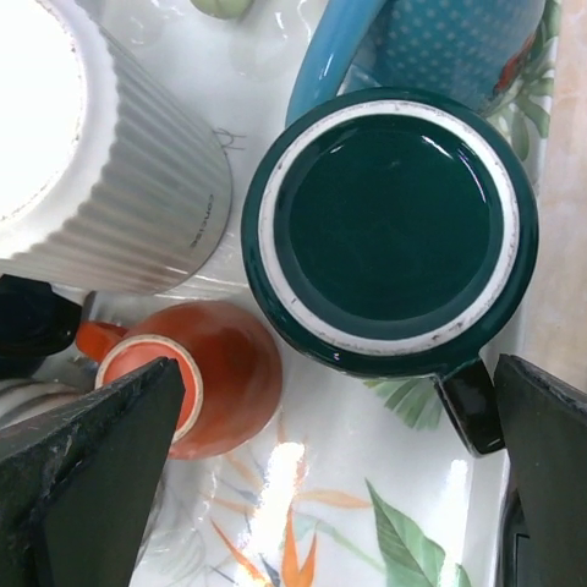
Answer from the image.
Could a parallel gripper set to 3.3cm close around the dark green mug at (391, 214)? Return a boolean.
False

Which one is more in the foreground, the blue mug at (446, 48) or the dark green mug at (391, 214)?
dark green mug

